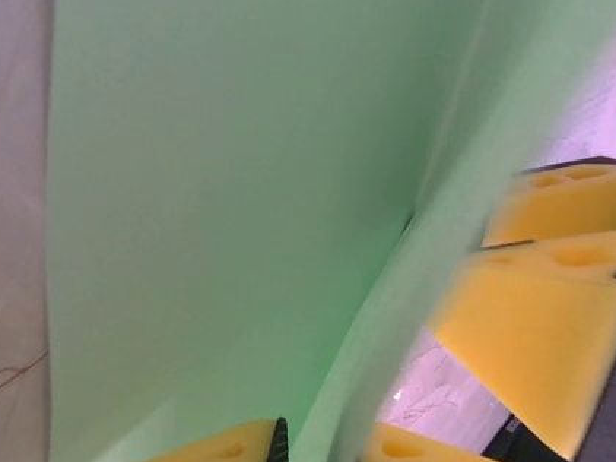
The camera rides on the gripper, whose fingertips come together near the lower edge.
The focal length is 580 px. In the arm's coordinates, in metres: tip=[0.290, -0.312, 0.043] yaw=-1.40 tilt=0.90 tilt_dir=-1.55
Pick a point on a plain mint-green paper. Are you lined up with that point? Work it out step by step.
Plain mint-green paper: pixel (308, 75)
Spot straight below the gripper: (206, 377)
Error right in the image ≈ 0.028 m
Error up in the image ≈ 0.050 m
Image right, in the arm's axes = (cos(yaw), sin(yaw)) = (cos(-1.40), sin(-1.40)) = (0.170, -0.985)
Image up, in the arm's axes = (-sin(yaw), cos(yaw)) = (0.985, 0.170)
Move = error right × image right + error up × image up = 0.028 × (0.170, -0.985) + 0.050 × (0.985, 0.170) = (0.054, -0.019) m
Target = tip + move = (0.290, -0.312) + (0.054, -0.019) = (0.344, -0.331) m
Length of the move = √(0.054² + (-0.019)²) = 0.057 m
Lined up (within 0.02 m)? 0.057 ≥ 0.02, so no
